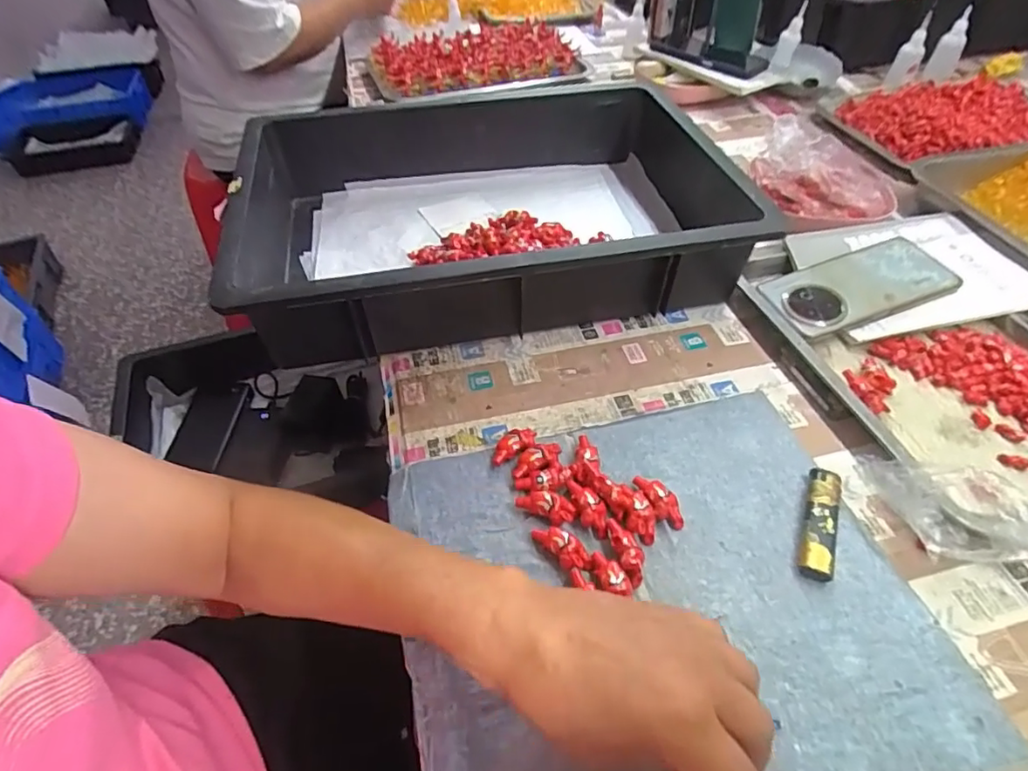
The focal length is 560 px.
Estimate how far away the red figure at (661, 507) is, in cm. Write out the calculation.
Opposite edges: (641, 476), (678, 530)
True size across the line of sight ≈ 4.4 cm
Size in the image = √((678 − 641)² + (530 − 476)²) = 65 px
Depth = focal length × true size / size in the image = 560 × 4.4 / 65 = 37.9 cm
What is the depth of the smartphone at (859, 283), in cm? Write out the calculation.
Opposite edges: (759, 288), (961, 279)
True size across the line of sight ≈ 18.0 cm
Size in the image = √((961 − 759)² + (288 − 279)²) = 202 px
Depth = focal length × true size / size in the image = 560 × 18.0 / 202 = 49.9 cm
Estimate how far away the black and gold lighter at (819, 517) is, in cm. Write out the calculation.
Opposite edges: (825, 469), (814, 580)
True size across the line of sight ≈ 7.3 cm
Size in the image = √((825 − 814)² + (580 − 469)²) = 112 px
Depth = focal length × true size / size in the image = 560 × 7.3 / 112 = 36.5 cm
